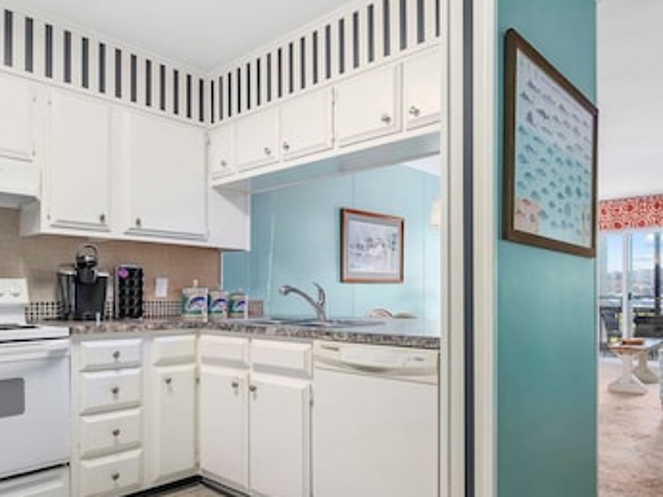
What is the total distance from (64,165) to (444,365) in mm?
2193

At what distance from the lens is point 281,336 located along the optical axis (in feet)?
7.90

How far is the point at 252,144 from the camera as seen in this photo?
321cm

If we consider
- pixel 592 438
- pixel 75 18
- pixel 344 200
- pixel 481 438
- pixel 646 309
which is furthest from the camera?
pixel 646 309

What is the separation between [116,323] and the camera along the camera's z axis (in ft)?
8.55

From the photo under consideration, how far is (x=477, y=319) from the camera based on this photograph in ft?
5.46

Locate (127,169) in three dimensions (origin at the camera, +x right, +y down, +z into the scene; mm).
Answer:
(-1126, -423, 3103)

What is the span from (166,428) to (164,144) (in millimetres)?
1617

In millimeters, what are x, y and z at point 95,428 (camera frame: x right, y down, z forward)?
(-1092, 839, 2485)

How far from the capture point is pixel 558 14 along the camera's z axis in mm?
2216

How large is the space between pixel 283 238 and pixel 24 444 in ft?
6.84

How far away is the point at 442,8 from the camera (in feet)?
5.98

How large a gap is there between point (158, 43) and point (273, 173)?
0.96 metres

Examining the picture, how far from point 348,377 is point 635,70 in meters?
2.73

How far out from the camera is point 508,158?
5.74ft

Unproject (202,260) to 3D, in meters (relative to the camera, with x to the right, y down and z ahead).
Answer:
(-0.85, 0.09, 3.67)

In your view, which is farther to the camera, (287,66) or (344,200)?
(344,200)

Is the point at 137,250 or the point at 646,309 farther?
the point at 646,309

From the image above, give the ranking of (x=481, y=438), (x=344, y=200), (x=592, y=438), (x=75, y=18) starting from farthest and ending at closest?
(x=344, y=200)
(x=75, y=18)
(x=592, y=438)
(x=481, y=438)

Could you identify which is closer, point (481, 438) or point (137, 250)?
point (481, 438)

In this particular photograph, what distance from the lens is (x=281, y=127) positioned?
9.97 feet

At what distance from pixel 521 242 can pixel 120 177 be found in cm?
220

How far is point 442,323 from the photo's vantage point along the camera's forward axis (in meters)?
1.75
